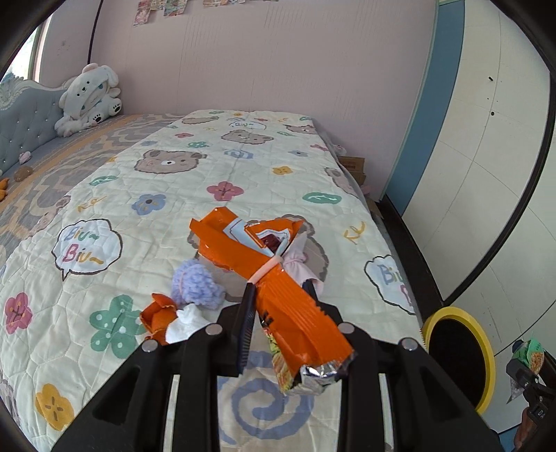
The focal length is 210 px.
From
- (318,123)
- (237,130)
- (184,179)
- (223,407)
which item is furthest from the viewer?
(318,123)

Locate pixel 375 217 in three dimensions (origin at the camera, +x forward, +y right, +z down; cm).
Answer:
(164.0, 80.7, -15.7)

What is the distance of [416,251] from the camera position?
112.0 cm

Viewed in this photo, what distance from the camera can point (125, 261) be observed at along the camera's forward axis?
0.275 meters

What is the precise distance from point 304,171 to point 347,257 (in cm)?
35.5

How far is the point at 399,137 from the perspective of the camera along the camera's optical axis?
1.348m

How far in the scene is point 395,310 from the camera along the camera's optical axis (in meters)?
0.292

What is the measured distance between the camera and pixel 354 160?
4.242 ft

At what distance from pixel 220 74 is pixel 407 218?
5.527ft

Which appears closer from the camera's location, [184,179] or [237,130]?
[184,179]

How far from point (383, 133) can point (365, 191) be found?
1.658ft

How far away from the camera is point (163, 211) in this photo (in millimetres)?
381

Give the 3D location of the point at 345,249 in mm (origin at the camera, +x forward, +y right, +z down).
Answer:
(383, 124, 24)

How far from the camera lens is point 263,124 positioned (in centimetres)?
110.5

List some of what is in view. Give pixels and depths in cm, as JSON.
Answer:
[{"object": "orange wrapper", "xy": [278, 292], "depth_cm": 9.8}, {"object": "bed", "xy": [263, 173], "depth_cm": 58.6}]

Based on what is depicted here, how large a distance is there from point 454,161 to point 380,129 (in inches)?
26.86

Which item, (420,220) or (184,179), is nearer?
(184,179)

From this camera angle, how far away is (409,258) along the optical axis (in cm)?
119.0
